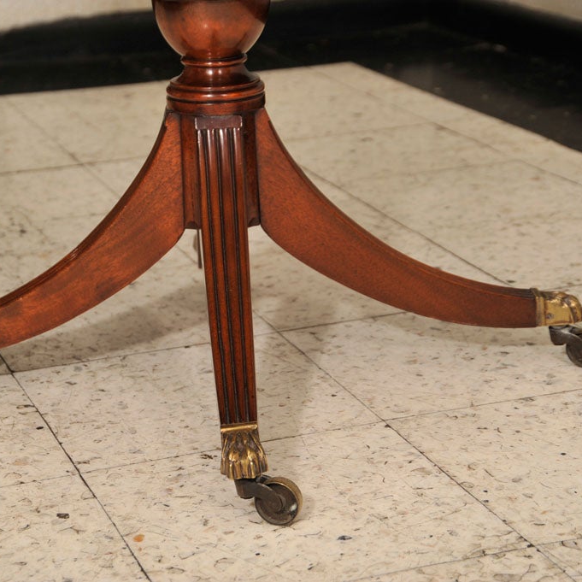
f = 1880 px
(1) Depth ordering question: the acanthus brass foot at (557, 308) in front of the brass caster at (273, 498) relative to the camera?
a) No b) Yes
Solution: a)
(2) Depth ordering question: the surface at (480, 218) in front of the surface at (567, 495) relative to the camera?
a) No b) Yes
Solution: a)
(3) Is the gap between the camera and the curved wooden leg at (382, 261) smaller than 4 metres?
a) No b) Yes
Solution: b)
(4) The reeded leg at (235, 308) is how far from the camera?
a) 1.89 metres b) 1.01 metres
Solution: a)
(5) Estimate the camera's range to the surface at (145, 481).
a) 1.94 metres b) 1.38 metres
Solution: a)
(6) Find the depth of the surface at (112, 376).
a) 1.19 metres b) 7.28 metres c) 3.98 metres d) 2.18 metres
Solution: d)
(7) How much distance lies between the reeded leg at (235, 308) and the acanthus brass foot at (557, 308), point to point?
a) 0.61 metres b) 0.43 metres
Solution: b)
